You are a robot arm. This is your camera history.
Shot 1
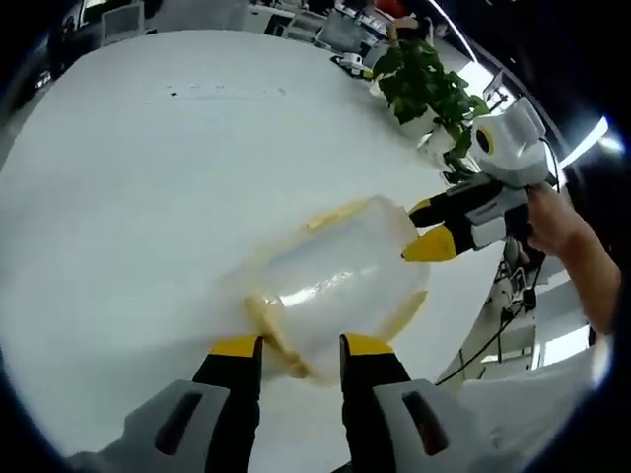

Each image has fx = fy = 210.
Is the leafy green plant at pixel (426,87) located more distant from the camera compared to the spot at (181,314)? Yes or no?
yes
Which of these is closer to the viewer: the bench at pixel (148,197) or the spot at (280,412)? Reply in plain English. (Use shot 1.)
Looking at the bench at pixel (148,197) and the spot at (280,412), the camera sits closer to the spot at (280,412).
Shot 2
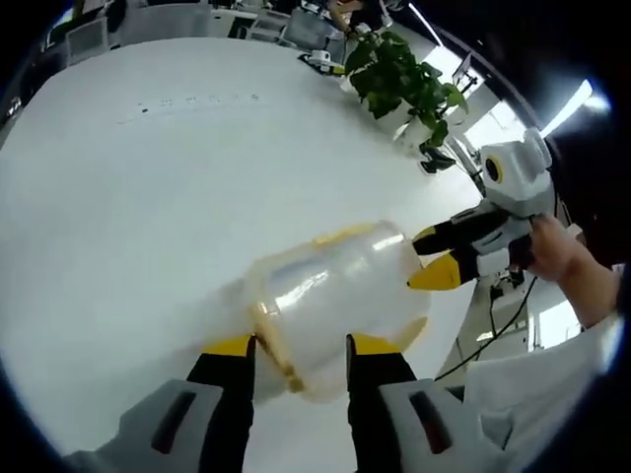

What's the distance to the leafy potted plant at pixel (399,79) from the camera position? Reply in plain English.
Relative to the camera, the leafy potted plant at pixel (399,79) sits at a depth of 368 millimetres.
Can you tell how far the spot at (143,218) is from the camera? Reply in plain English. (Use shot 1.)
The distance from the camera to the spot at (143,218) is 158 millimetres.
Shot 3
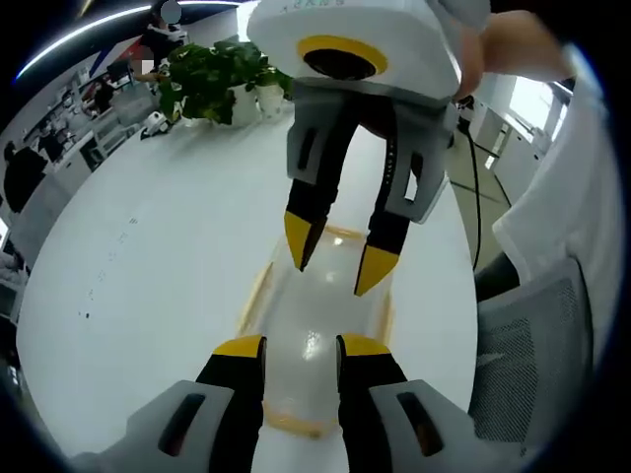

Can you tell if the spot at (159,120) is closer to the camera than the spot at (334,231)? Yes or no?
no
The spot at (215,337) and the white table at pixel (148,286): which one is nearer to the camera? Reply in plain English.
Comparing how far the spot at (215,337) and the white table at pixel (148,286) are from the camera, the nearer is the spot at (215,337).
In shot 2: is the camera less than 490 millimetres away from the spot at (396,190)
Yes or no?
yes
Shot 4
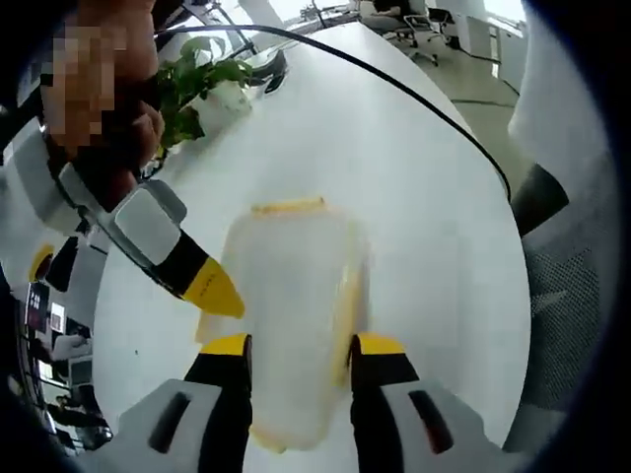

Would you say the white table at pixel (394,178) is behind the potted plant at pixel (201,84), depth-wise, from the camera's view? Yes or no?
no
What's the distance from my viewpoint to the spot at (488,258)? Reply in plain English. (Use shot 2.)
The spot at (488,258) has a depth from the camera of 129 millimetres.
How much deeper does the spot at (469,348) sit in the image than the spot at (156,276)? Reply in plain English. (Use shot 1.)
Seen from the camera, the spot at (469,348) lies further off than the spot at (156,276) by about 1263 millimetres.
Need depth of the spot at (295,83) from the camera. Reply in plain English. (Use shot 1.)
The camera's distance to the spot at (295,83) comes out to 363 millimetres.
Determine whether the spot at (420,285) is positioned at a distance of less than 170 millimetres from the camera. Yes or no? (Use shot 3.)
no
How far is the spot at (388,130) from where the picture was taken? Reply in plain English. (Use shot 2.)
The spot at (388,130) lies at roughly 519 millimetres from the camera.
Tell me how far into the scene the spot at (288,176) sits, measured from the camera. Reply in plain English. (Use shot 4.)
The camera depth at the spot at (288,176) is 283 millimetres.
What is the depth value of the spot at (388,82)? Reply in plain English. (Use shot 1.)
In camera coordinates, the spot at (388,82) has a depth of 440 millimetres.
